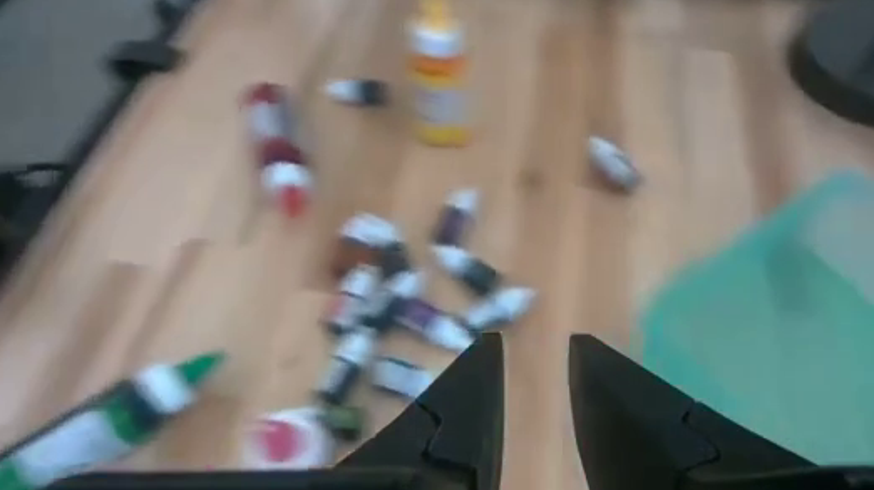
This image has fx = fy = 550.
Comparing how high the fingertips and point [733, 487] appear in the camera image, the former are higher.
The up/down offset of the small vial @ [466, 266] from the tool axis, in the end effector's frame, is 7 cm down.
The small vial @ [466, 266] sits 35 cm from the camera.
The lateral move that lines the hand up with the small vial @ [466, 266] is 2 cm to the left.
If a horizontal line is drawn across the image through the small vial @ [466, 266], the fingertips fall below it.
